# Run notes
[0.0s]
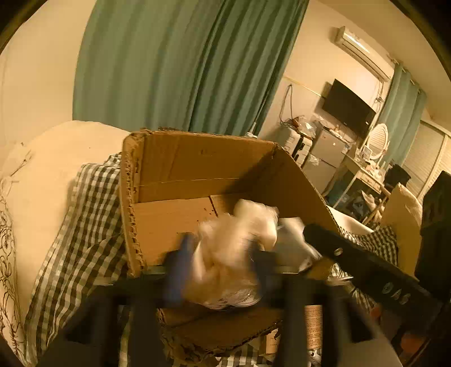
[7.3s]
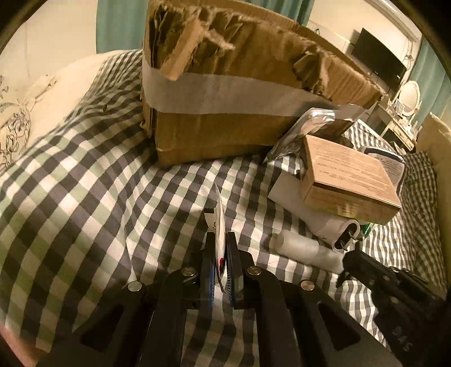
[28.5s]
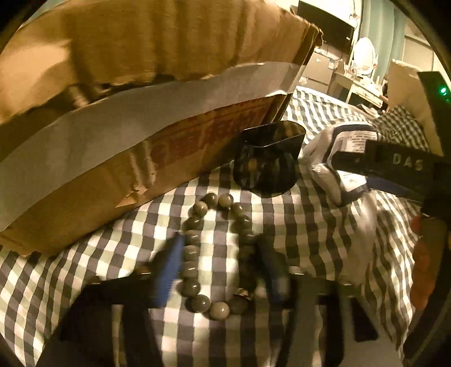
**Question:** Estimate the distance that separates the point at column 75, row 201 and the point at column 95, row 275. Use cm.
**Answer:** approx. 5.8 cm

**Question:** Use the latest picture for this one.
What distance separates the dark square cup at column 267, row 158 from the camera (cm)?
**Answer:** approx. 14.3 cm

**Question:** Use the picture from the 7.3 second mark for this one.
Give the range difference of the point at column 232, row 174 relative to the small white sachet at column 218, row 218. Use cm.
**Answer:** approx. 6.3 cm

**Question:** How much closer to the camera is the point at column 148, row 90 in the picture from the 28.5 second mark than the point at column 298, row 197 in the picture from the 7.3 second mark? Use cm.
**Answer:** 9.2 cm

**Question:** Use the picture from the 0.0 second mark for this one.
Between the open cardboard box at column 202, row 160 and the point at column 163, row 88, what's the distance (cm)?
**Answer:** approx. 112.5 cm

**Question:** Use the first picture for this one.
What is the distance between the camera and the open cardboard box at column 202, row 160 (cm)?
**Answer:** approx. 24.6 cm

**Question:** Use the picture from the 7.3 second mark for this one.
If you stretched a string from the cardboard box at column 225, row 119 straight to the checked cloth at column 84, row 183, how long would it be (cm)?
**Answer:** approx. 9.9 cm

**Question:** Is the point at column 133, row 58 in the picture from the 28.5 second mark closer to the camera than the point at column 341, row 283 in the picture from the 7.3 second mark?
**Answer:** yes

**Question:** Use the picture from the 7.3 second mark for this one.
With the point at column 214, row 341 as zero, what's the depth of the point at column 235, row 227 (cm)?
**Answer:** approx. 5.5 cm

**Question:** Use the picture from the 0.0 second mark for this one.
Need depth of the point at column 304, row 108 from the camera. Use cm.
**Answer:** approx. 160.3 cm

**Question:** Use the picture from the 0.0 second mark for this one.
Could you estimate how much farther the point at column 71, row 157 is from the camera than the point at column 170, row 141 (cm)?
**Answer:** approx. 14.8 cm

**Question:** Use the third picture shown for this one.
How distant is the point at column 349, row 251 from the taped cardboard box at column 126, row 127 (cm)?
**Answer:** approx. 18.7 cm

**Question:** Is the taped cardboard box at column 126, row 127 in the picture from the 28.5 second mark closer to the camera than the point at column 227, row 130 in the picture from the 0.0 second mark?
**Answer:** yes

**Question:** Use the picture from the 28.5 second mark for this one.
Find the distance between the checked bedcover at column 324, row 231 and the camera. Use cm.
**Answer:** approx. 12.8 cm

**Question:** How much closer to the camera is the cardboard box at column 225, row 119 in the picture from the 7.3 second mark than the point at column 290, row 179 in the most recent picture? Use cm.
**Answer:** 4.3 cm

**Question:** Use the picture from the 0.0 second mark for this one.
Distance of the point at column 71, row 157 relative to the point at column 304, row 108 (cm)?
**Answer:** approx. 204.1 cm

